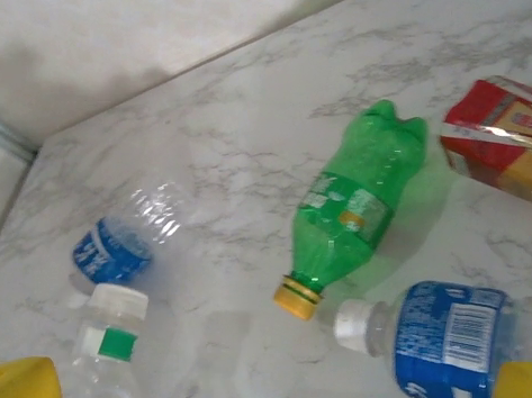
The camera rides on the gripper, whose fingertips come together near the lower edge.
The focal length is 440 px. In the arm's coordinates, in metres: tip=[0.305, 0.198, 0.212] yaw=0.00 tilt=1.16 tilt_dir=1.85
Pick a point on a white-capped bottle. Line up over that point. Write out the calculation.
White-capped bottle: pixel (445, 337)
Going straight down, the gripper lands: below the image
Gap right in the image ≈ 0.011 m
Gap up in the image ≈ 0.052 m
Image right, in the arm's axes = (cos(yaw), sin(yaw)) = (cos(0.00), sin(0.00)) = (1.000, 0.000)
Image up, in the arm's axes = (-sin(yaw), cos(yaw)) = (0.000, 1.000)
Move = gap right × image right + gap up × image up = 0.011 × (1.000, 0.000) + 0.052 × (0.000, 1.000) = (0.011, 0.052) m
Goal = tip + move = (0.305, 0.198) + (0.011, 0.052) = (0.316, 0.250) m
Length of the move = √(0.011² + 0.052²) = 0.053 m
Already lined up (within 0.02 m)? 0.053 ≥ 0.02, so no
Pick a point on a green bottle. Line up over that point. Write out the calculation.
Green bottle: pixel (343, 217)
Going straight down, the gripper lands: below the image
Gap right in the image ≈ -0.035 m
Gap up in the image ≈ 0.144 m
Image right, in the arm's axes = (cos(yaw), sin(yaw)) = (cos(0.00), sin(0.00)) = (1.000, 0.000)
Image up, in the arm's axes = (-sin(yaw), cos(yaw)) = (0.000, 1.000)
Move = gap right × image right + gap up × image up = -0.035 × (1.000, 0.000) + 0.144 × (0.000, 1.000) = (-0.035, 0.144) m
Goal = tip + move = (0.305, 0.198) + (-0.035, 0.144) = (0.270, 0.342) m
Length of the move = √((-0.035)² + 0.144²) = 0.148 m
Already lined up (within 0.02 m)? 0.148 ≥ 0.02, so no
